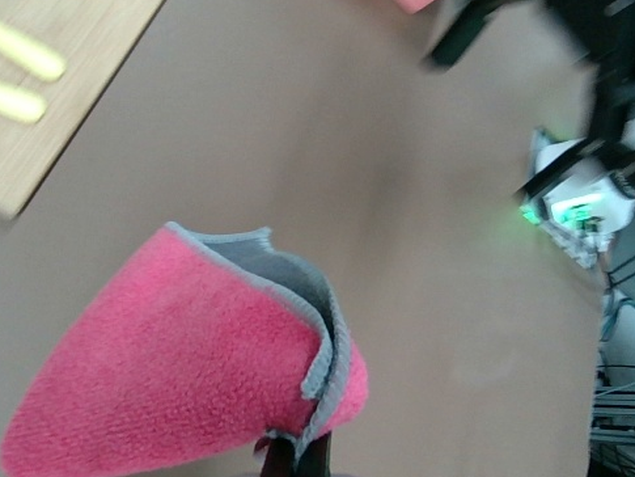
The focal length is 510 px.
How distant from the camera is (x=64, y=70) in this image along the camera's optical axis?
509mm

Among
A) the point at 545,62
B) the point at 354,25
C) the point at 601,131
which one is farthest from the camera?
the point at 545,62

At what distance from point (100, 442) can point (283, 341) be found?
0.064 meters

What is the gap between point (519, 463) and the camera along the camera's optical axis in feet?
2.353

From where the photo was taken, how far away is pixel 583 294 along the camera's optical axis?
91.3 centimetres

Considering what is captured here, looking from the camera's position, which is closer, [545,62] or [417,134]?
[417,134]

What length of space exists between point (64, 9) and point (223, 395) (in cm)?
51.2

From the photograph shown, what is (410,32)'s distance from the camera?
0.825 m

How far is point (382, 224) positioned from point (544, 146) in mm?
465

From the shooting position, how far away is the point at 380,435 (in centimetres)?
60.3

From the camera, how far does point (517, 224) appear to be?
0.854 m

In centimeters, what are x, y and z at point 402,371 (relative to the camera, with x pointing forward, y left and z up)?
(64.5, -11.0, -17.2)

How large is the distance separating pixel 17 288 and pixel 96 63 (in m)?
0.239

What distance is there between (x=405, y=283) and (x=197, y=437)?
21.74 inches

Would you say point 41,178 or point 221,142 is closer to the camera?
point 41,178

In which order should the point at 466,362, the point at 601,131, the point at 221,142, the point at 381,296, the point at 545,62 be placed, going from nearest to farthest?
the point at 601,131 < the point at 221,142 < the point at 381,296 < the point at 466,362 < the point at 545,62

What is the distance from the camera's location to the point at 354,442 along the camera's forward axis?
0.582m

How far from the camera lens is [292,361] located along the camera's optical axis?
0.508 feet

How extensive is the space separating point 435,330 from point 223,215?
1.093 ft

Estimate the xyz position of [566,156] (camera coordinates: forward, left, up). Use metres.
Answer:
(0.339, -0.168, 0.055)

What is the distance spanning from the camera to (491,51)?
0.942 meters

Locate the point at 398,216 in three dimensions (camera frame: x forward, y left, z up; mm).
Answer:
(710, -114, 30)
